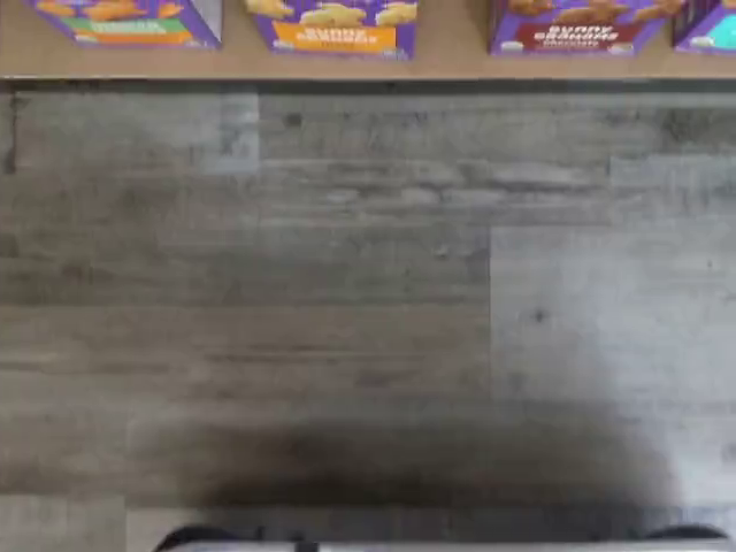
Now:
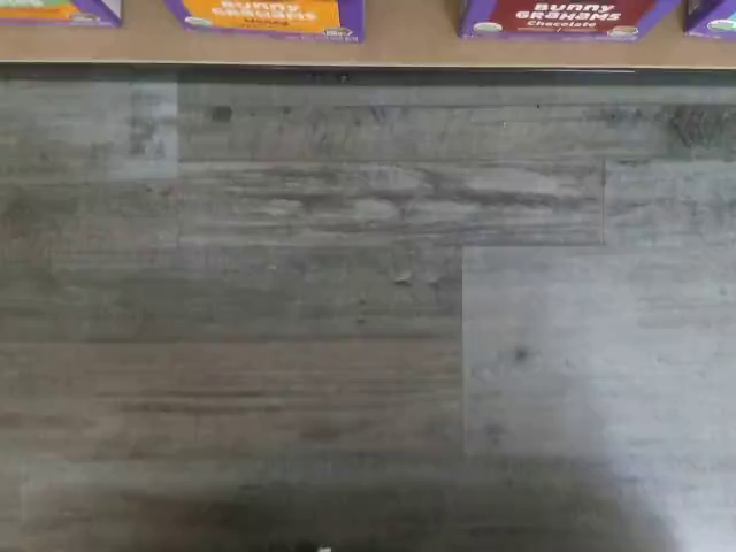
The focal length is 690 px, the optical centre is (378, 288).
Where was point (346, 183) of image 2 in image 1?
[395, 175]
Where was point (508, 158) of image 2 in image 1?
[529, 153]
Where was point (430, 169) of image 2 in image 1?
[464, 163]
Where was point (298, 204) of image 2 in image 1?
[355, 192]
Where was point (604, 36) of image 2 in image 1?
[605, 52]
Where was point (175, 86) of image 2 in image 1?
[256, 98]
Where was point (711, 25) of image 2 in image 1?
[692, 42]
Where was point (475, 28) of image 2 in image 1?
[502, 46]
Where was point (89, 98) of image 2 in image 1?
[187, 107]
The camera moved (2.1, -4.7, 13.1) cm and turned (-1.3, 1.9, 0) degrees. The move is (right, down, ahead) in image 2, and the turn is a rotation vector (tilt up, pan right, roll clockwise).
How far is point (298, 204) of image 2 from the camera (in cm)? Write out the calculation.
Same point in image 1: (355, 192)
Lens distortion: small
With the camera's turn undone = (355, 192) rotated by (1.3, -1.9, 0) degrees = (332, 176)
Disparity in x = 332 - 298 = 34 px
Pixels from centre = 332 - 378 = -46 px
Depth = (focal length * move right - pixels from centre * move ahead) / disparity = (690 * 2.1 - (-46) * 13.1) / 34 = (1449 - (-602.6)) / 34 = 2051.6 / 34 = 60.3 cm
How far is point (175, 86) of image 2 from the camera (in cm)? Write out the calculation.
Same point in image 1: (256, 98)
Lens distortion: small
With the camera's turn undone = (256, 98) rotated by (1.3, -1.9, 0) degrees = (231, 80)
Disparity in x = 231 - 175 = 56 px
Pixels from centre = 231 - 378 = -147 px
Depth = (focal length * move right - pixels from centre * move ahead) / disparity = (690 * 2.1 - (-147) * 13.1) / 56 = (1449 - (-1925.7)) / 56 = 3374.7 / 56 = 60.3 cm
